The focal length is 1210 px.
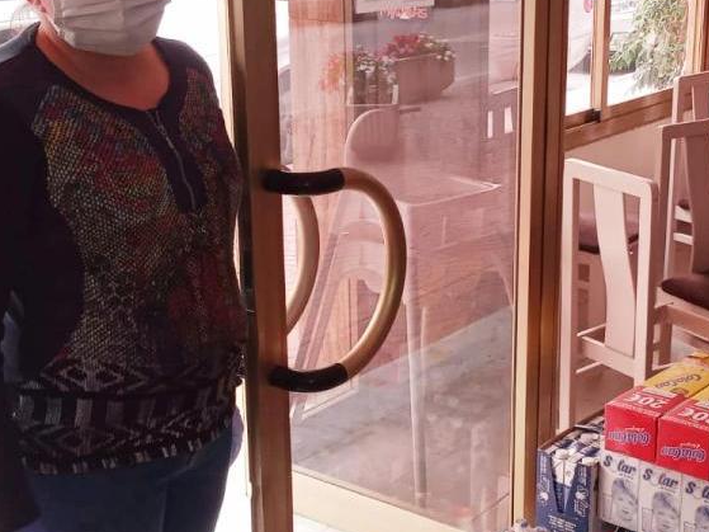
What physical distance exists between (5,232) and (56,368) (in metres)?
0.17

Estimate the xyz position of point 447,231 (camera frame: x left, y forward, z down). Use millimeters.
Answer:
(-175, 2276, -65)

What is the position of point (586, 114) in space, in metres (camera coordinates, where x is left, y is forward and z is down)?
(-0.88, 4.50, -0.57)

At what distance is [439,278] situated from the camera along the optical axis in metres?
2.28

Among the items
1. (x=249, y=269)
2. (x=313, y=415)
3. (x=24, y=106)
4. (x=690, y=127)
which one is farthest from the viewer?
(x=690, y=127)

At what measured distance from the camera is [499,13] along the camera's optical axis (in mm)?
2192

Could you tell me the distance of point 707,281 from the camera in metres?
3.28

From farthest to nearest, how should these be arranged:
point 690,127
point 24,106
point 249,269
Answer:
point 690,127
point 249,269
point 24,106

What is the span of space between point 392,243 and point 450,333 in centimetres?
60

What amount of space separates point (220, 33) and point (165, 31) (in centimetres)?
7

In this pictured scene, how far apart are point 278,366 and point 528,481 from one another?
3.02ft

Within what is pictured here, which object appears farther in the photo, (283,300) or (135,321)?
(283,300)

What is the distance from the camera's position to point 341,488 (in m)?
2.12

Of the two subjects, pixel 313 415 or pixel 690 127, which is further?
pixel 690 127

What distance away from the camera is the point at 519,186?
2.28 m

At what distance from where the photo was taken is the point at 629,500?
2096 millimetres

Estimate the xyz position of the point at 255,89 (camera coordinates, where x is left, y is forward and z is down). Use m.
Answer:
(0.13, 1.59, -0.23)

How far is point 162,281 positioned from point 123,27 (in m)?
0.29

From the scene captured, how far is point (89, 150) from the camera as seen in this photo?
1374 mm

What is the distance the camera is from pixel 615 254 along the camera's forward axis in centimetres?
309

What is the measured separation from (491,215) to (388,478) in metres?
0.54

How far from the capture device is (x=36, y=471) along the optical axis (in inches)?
56.1
